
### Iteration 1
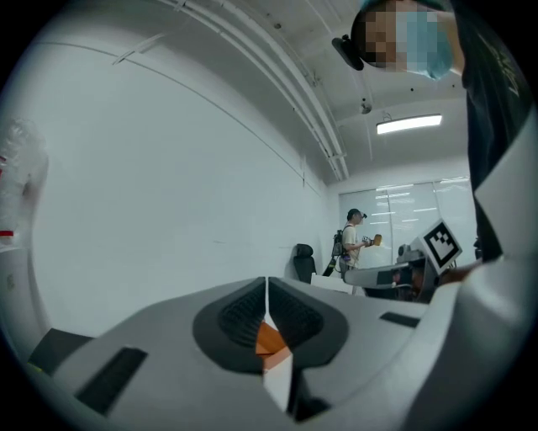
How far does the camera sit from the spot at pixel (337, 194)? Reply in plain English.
273 cm, roughly.
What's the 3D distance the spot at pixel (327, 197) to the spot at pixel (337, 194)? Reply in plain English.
Around 23 cm.
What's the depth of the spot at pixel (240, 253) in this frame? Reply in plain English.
Approximately 92 cm.
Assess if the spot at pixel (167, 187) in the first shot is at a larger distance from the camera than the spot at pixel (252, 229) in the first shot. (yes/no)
no
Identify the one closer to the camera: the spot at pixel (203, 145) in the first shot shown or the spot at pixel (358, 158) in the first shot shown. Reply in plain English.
The nearer one is the spot at pixel (203, 145) in the first shot shown.

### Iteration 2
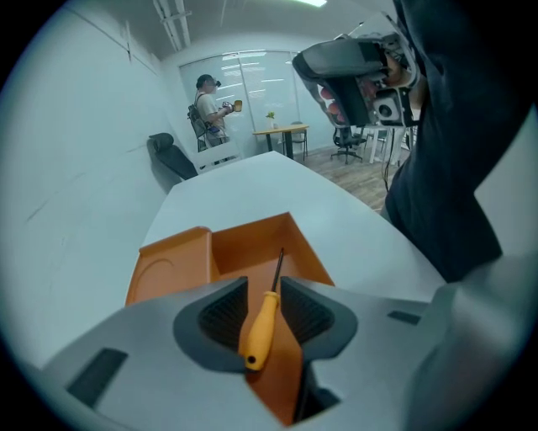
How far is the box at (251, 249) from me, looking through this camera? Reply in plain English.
The box at (251, 249) sits about 23 cm away.

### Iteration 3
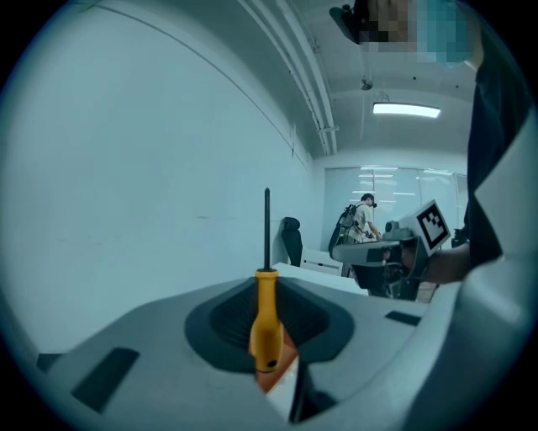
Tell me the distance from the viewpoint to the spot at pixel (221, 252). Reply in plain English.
79 cm.
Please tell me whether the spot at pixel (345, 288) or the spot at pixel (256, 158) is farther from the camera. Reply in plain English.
I think the spot at pixel (256, 158).
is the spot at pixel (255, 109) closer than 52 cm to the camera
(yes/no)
no
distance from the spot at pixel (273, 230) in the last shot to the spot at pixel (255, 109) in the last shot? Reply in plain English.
About 122 cm.
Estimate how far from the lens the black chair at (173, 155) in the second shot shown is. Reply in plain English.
That's 92 cm.
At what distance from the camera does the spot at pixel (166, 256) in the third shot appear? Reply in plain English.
Around 49 cm.
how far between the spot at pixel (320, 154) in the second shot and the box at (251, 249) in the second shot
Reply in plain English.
Straight line: 286 cm.
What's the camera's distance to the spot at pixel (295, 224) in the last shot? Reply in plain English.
Around 155 cm.
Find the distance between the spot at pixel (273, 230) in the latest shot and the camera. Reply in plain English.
The depth is 135 cm.
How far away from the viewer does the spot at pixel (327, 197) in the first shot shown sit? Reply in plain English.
I'd estimate 286 cm.
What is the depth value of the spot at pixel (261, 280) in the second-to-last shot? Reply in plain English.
Its depth is about 18 cm.
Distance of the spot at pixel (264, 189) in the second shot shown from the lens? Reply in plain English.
About 38 cm.
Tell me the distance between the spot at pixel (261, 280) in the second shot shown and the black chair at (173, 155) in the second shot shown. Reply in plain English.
~130 cm
